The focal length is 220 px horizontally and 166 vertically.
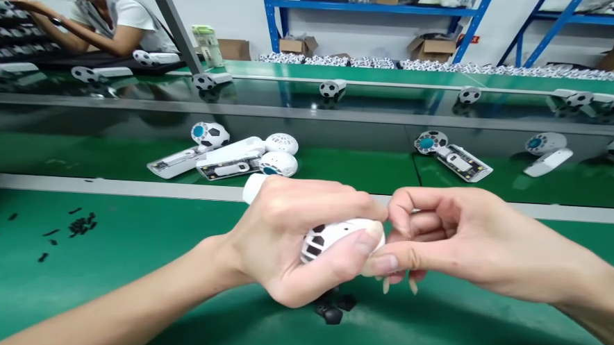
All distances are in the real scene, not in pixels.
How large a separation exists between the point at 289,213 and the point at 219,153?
35.9cm

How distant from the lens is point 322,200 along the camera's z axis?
10.9cm

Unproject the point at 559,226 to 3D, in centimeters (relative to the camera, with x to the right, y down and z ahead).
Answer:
(37.3, 10.4, 26.2)

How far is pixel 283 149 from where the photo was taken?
0.430m

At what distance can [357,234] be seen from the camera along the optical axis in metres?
0.098

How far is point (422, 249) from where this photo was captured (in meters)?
0.109

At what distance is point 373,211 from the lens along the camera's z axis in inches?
4.60

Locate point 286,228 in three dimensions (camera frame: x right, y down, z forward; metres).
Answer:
(-0.010, 0.036, 0.103)

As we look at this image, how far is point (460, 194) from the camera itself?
11.9 cm

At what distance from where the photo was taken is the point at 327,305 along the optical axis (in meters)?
0.203

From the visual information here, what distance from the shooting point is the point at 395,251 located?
110mm

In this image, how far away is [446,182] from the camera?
43.2 cm

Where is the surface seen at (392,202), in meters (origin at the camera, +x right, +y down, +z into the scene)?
(0.058, 0.027, 0.138)

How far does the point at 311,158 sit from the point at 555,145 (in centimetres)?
52.3

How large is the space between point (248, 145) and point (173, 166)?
13.7cm
